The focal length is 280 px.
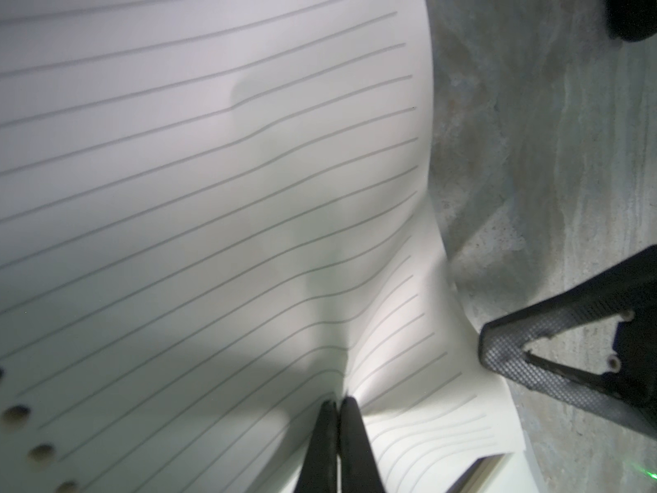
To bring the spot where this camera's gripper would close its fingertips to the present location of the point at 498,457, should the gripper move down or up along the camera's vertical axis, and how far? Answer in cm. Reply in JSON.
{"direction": "down", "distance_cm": 4.8}

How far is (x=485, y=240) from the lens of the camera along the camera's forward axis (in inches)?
4.88

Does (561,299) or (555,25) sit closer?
(561,299)

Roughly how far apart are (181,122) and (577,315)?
13.5cm

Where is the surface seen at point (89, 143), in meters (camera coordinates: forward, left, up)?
(0.064, 0.054, 0.022)

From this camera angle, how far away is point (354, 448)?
0.228ft

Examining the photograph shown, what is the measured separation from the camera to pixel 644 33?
0.147 meters

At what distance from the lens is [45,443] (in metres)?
0.068

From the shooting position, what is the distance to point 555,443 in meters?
0.158

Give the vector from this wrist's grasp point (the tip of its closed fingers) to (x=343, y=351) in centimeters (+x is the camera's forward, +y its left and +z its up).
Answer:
(0.2, -0.2, 1.7)

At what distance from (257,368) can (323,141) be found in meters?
0.068

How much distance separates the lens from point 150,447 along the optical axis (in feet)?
0.251

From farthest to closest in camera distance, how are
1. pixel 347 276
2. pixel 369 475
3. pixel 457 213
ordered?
pixel 457 213 > pixel 347 276 > pixel 369 475

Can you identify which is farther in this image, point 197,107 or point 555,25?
point 555,25

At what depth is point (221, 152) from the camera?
7.4 cm

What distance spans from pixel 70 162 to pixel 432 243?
0.111 meters

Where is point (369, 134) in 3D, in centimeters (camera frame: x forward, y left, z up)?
(8.7, -1.3, 3.3)

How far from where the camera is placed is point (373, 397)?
10.4 centimetres

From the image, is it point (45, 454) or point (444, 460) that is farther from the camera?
point (444, 460)

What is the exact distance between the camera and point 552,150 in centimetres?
14.1

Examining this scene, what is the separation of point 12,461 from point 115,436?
0.019m

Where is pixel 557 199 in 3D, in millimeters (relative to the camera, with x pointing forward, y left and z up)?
(145, -124, 24)

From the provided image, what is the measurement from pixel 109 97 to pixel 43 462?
8.2 centimetres

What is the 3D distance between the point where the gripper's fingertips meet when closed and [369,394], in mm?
15

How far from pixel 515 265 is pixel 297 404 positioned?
0.119 meters

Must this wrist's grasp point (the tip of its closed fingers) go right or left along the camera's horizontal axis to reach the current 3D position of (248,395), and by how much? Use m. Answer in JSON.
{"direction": "left", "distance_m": 0.028}

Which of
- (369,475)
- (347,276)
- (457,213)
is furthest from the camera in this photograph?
(457,213)
